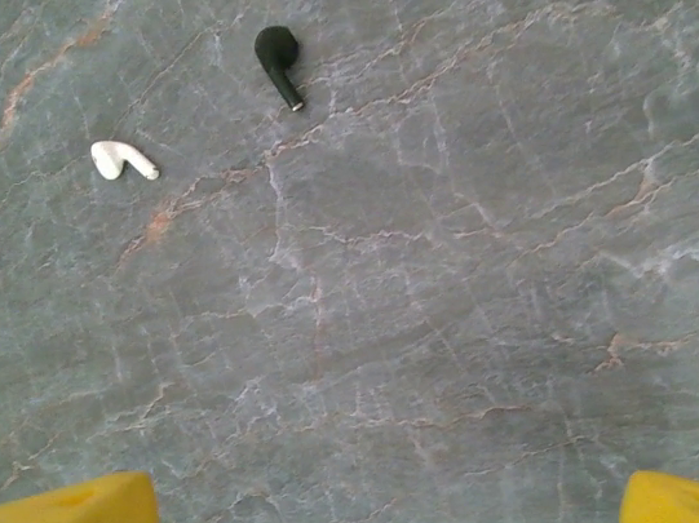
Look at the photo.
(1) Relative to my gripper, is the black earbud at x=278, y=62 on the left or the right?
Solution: Left
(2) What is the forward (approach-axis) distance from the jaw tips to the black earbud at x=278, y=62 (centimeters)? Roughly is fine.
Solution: 15 centimeters
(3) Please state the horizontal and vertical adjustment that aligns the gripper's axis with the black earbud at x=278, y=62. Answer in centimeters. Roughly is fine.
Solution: Left by 4 centimeters; up by 7 centimeters
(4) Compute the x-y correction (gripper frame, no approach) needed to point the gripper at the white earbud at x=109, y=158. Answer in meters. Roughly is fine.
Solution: Left by 0.12 meters; up by 0.03 meters
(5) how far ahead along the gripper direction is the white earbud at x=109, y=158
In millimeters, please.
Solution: 162 millimeters
